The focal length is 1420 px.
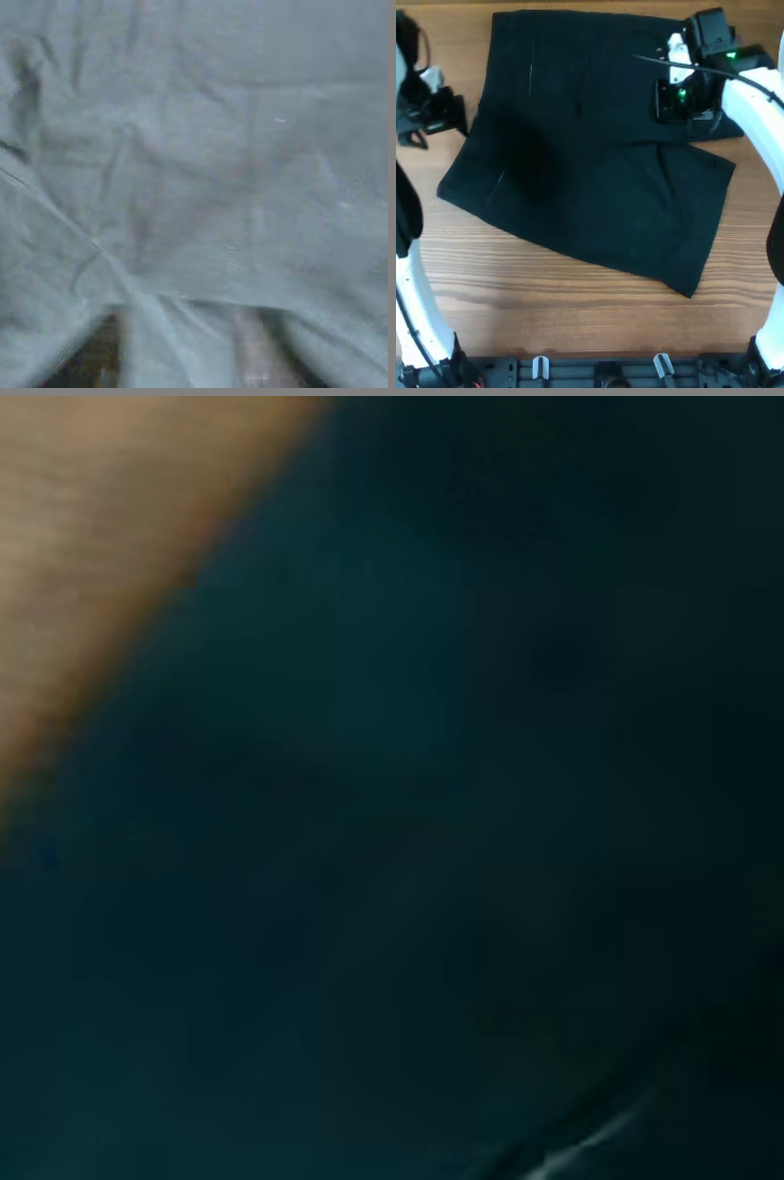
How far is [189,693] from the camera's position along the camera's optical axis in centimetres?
15.1

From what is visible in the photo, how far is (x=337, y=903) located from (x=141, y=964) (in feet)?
0.080

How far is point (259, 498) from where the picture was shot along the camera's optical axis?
0.144m

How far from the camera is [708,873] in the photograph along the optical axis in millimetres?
185

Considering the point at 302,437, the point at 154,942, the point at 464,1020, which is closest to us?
the point at 302,437

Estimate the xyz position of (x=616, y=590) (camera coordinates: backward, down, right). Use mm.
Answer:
(-158, -21, 22)

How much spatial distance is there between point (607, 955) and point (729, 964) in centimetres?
1.7

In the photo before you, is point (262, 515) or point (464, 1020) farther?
point (464, 1020)

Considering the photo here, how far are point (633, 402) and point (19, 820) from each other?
0.251 feet

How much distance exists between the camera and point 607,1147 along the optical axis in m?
0.208

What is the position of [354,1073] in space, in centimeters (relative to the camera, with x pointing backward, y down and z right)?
(-18.7, 3.7, -0.5)

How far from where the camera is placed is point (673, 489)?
15.4 cm

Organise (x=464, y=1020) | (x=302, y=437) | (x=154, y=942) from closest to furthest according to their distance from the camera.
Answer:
(x=302, y=437)
(x=154, y=942)
(x=464, y=1020)

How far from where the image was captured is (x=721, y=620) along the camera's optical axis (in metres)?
0.165

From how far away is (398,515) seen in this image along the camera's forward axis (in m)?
0.146

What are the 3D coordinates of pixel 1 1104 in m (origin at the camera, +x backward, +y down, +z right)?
(-0.174, 0.040, -0.049)

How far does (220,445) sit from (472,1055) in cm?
8.9

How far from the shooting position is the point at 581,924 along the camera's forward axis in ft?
0.603

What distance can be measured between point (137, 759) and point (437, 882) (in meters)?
0.041

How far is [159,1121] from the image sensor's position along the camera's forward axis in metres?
0.183

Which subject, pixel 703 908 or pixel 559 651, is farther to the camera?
pixel 703 908

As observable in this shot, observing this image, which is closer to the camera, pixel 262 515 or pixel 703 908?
pixel 262 515
